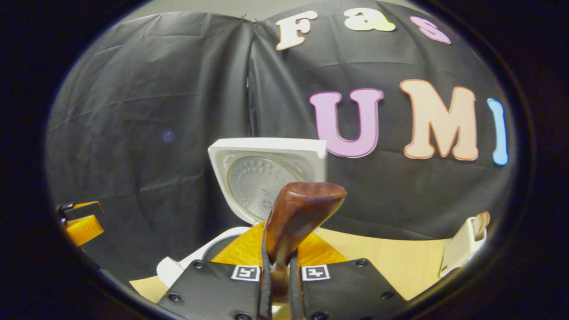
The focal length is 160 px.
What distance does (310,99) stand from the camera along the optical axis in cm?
60.7

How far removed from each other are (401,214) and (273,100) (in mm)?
817

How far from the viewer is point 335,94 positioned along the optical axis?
536 mm

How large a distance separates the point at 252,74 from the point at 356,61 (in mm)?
543

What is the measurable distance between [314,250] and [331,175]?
0.553 m

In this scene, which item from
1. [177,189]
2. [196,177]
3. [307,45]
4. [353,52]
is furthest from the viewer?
[196,177]

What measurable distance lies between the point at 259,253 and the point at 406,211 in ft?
2.164

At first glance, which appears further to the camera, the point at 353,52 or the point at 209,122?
the point at 209,122

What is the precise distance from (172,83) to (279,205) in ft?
2.662

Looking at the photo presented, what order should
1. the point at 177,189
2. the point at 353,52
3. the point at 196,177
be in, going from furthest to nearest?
the point at 196,177, the point at 177,189, the point at 353,52

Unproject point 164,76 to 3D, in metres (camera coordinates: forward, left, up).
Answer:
(0.465, 0.554, 0.444)

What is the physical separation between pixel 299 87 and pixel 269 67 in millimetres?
228

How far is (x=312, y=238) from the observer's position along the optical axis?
0.109 m

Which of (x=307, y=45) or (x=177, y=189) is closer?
(x=307, y=45)

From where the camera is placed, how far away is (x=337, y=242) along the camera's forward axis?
0.470m

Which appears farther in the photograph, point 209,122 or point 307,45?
point 209,122

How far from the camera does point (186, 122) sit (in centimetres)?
63.1

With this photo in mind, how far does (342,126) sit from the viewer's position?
560mm

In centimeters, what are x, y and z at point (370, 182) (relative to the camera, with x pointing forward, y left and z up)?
(53.9, -33.3, -9.8)

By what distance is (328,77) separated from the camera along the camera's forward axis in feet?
1.742

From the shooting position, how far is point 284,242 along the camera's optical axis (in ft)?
0.253

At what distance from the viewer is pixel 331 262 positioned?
77mm

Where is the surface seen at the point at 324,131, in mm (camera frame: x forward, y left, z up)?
(604, -158, 127)
